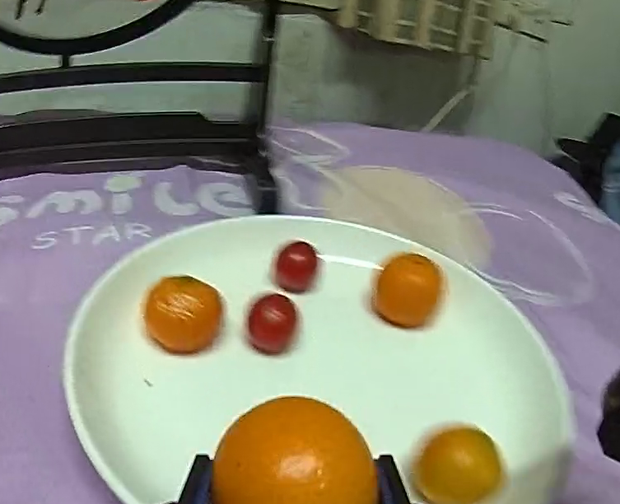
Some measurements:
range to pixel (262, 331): 25.7 cm
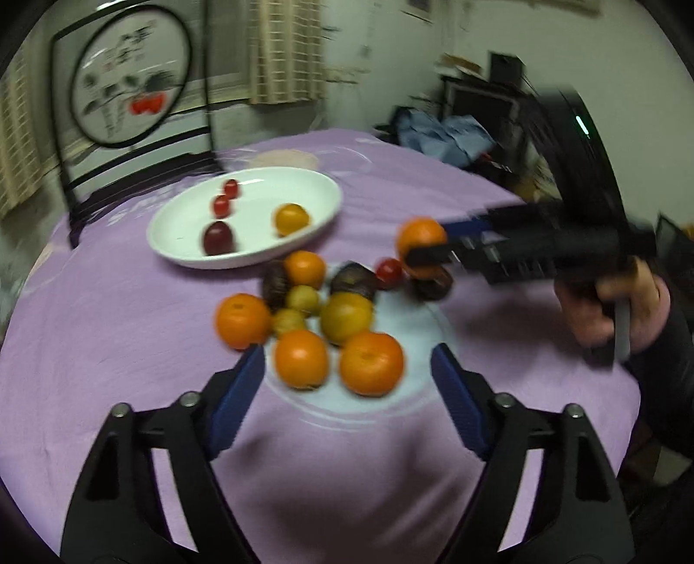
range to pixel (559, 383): 15.5 cm
